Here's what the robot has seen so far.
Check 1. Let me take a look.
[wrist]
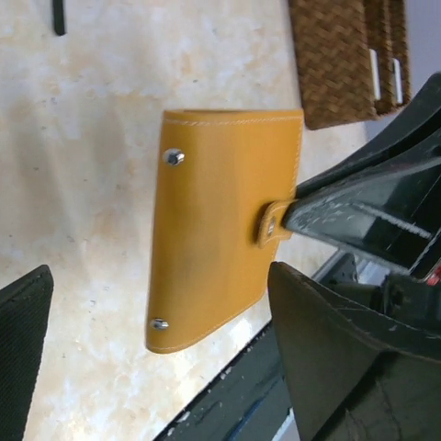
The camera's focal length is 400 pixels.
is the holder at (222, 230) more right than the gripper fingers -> Yes.
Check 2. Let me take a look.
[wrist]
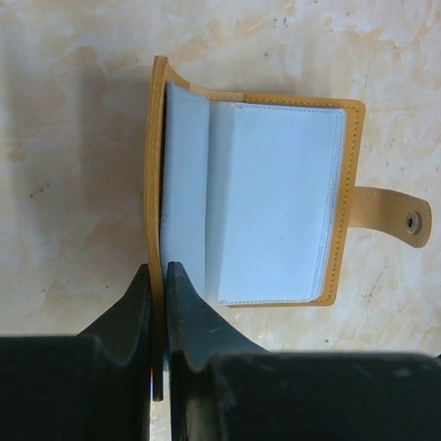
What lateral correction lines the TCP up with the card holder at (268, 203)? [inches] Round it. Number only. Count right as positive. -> 2
